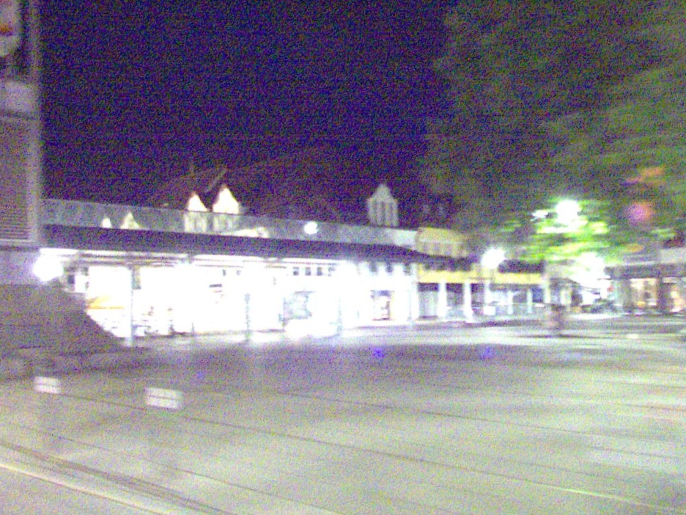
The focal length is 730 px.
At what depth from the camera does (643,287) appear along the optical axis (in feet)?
195

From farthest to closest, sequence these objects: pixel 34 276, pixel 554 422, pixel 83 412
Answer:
pixel 34 276, pixel 83 412, pixel 554 422

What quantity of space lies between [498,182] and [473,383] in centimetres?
835

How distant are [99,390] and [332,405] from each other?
4948 mm

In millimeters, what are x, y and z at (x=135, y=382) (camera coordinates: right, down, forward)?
(-4021, 2356, 14139)

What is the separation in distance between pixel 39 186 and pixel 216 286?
37.8 m

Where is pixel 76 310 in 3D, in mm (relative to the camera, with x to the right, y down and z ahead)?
(-6283, 1234, 17321)

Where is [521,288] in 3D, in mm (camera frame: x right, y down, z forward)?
(16474, 2816, 67068)

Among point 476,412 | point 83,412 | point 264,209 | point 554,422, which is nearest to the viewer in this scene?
point 554,422

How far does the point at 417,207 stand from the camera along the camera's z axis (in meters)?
57.8

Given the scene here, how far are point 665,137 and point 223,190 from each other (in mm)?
42805

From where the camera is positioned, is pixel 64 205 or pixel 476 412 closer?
pixel 476 412

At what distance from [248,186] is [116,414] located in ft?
165

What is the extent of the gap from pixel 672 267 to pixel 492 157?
38.7 m

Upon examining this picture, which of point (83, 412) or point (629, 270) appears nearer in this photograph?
point (83, 412)

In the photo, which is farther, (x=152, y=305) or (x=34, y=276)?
(x=152, y=305)

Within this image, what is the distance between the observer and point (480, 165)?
64.7ft

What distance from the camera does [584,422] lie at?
8.53m

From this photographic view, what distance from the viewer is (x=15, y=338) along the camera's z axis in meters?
16.0

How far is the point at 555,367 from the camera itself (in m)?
15.3

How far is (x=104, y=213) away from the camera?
1146 inches

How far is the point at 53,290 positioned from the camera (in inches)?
684

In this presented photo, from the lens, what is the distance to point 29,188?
1751 cm
